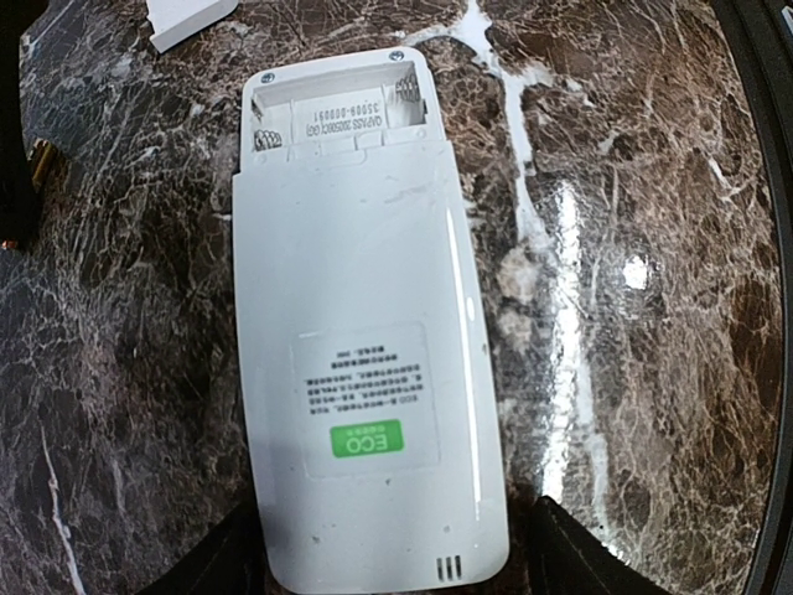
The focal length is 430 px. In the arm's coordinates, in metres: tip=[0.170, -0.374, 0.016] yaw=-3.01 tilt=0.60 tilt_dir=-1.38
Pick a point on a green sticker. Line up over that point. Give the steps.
Green sticker: pixel (378, 436)
Going straight down, the gripper lands at: (396, 524)
Offset right in the image ≈ -0.003 m
Offset up in the image ≈ 0.025 m
Image right, in the arm's axes = (cos(yaw), sin(yaw)) = (cos(-3.01), sin(-3.01)) = (-0.991, -0.131)
Image up, in the arm's axes = (-sin(yaw), cos(yaw)) = (0.131, -0.991)
Move = offset right × image right + offset up × image up = -0.003 × (-0.991, -0.131) + 0.025 × (0.131, -0.991) = (0.006, -0.024) m
Goal = tip + move = (0.170, -0.374) + (0.006, -0.024) = (0.176, -0.398) m
Distance to move = √(0.006² + (-0.024)²) = 0.025 m
Lined up before the move (within 0.02 m)? 0.025 ≥ 0.02, so no
